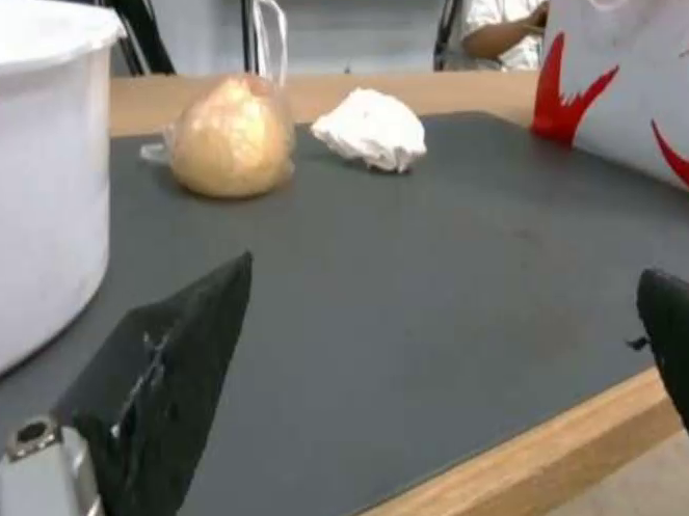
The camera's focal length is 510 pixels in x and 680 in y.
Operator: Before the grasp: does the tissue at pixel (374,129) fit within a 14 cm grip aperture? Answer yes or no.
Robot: Yes
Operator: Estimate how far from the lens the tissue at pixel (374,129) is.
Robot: 41.9 cm
